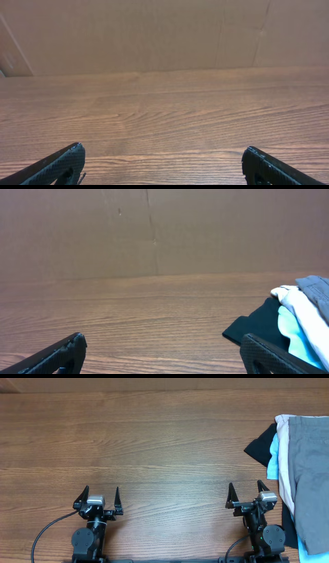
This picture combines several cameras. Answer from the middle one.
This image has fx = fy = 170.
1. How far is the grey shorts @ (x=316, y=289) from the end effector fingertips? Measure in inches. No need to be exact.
roughly 15 in
